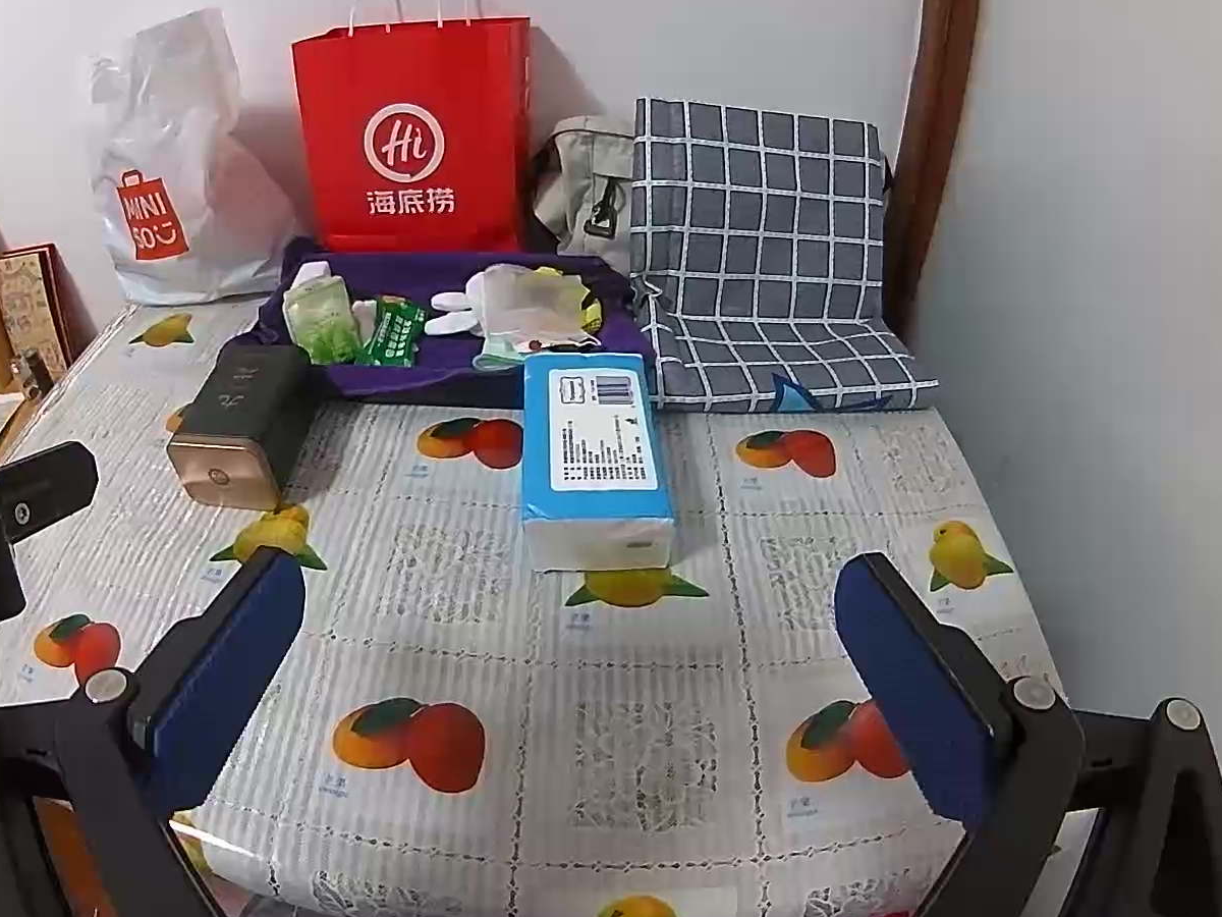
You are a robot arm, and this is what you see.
Question: To spot the white plastic bag at 199,225 near the beginning of an edge-to-edge sweep of the photo, should the sweep begin at the right or left edge?
A) left
B) right
Answer: A) left

Question: Which word should not go in the gap of 'in real life, the grey checked cushion at 759,212 is ___ than the blue box at 595,465', smaller or bigger?
A) bigger
B) smaller
Answer: B) smaller

Question: If a lid made to fit the blue box at 595,465 were put over the grey checked cushion at 759,212, would it be too small?
A) yes
B) no
Answer: A) yes

